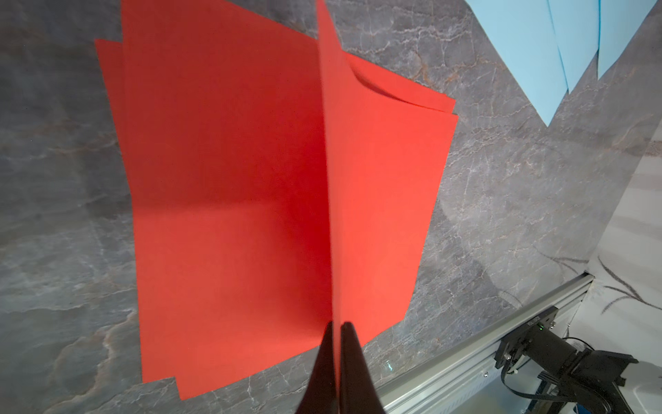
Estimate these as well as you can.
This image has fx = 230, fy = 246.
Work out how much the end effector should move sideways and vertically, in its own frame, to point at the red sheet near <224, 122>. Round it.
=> 2 in to the left / 3 in up.
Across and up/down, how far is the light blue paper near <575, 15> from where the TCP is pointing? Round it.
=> 9 in to the right / 5 in up.
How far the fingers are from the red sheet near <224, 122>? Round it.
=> 4 in.
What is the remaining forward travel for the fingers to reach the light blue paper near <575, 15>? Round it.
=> 8 in.
